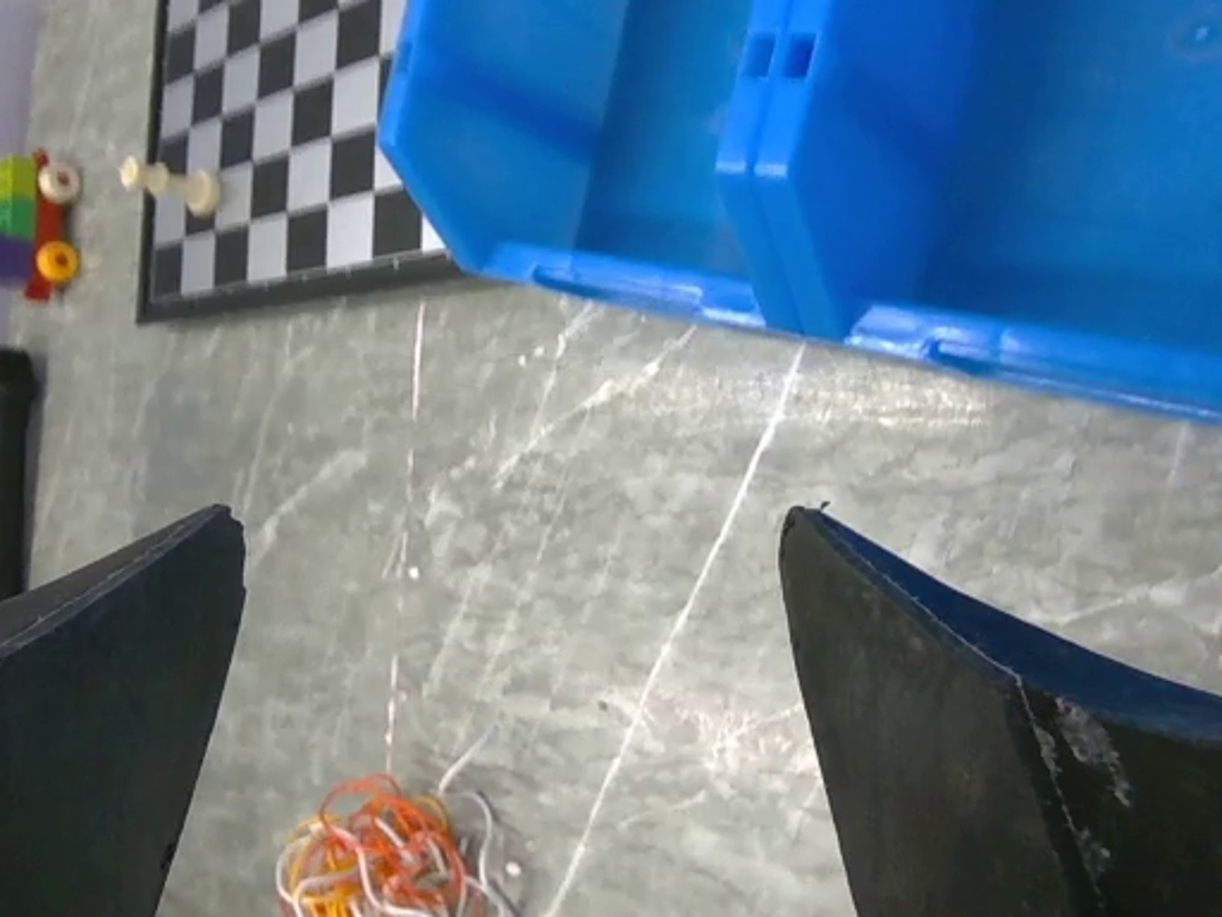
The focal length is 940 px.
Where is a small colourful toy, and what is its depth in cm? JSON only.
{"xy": [27, 251], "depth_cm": 70.1}
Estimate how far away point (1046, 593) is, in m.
0.292
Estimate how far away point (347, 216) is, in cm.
48.7
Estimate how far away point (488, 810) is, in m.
0.427
